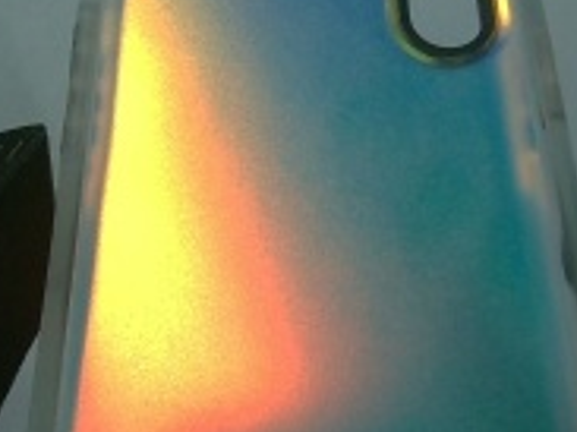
**Question:** Range to the iridescent phone case at pixel (326, 275)? In inches, please.
**Answer:** 3.3

**Question:** Range to the spot at pixel (105, 225)? In inches, please.
**Answer:** 3.3

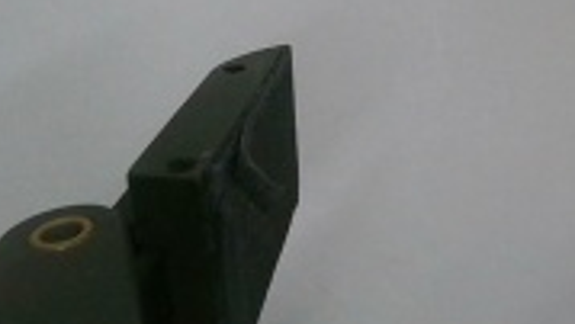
**Question:** Range to the spot at pixel (136, 120)? In inches, please.
**Answer:** 6.9

**Question:** Range to the spot at pixel (319, 40)? In inches, please.
**Answer:** 7.7

